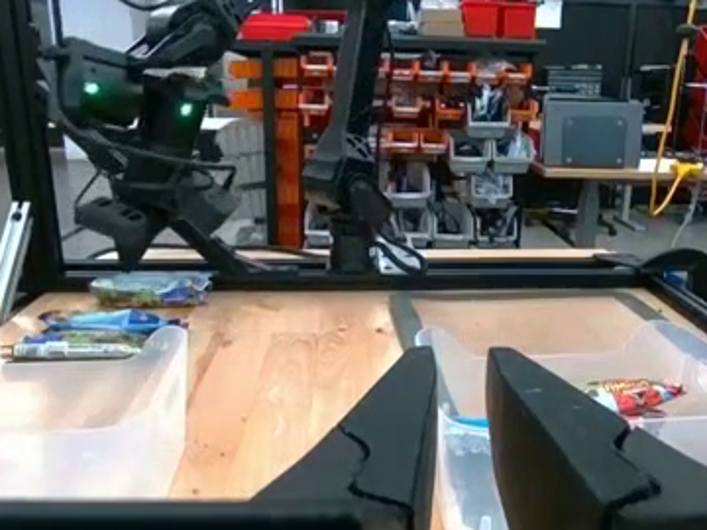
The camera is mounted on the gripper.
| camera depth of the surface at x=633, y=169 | 2.208 m |
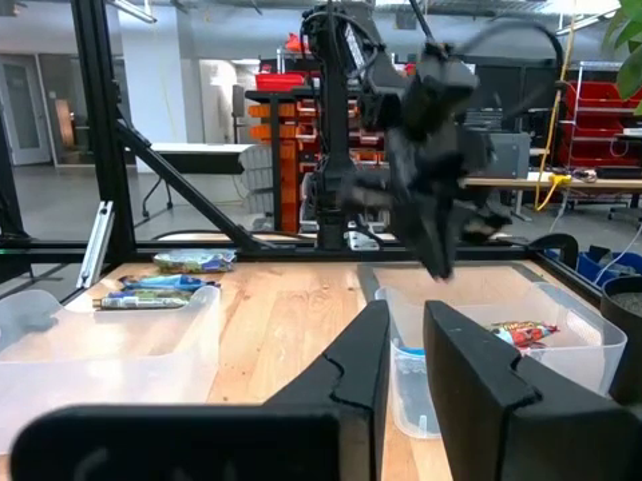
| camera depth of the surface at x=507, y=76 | 3.169 m |
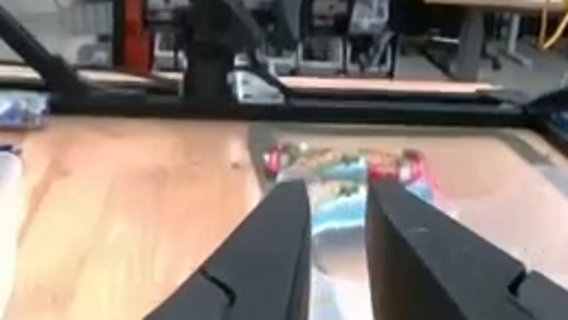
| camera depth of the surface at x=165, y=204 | 0.567 m |
